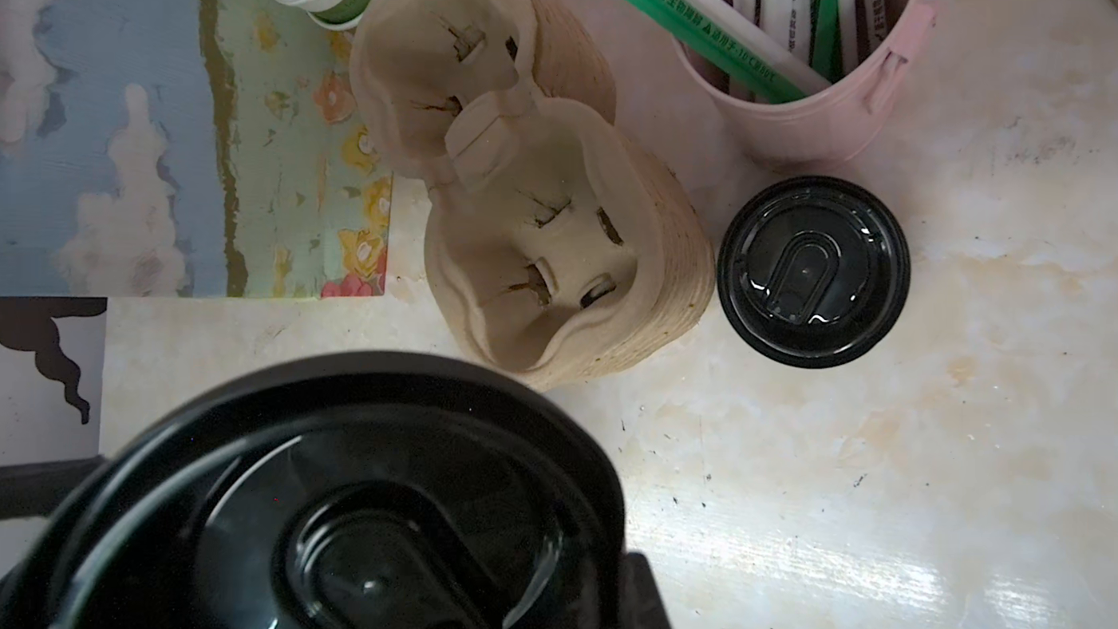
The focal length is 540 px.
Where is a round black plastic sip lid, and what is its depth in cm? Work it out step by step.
Pixel: (812, 252)
Opposite edges: (813, 176), (813, 367)
Size in the image = 367 - 176 = 191 px
True size: about 8.9 cm
Distance from the camera = focal length * true size / size in the image = 540 * 8.9 / 191 = 25.2 cm
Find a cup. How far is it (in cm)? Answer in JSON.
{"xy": [812, 132], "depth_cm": 23.5}
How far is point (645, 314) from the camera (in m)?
0.210
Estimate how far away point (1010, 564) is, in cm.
25.8
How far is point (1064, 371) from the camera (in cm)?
25.3
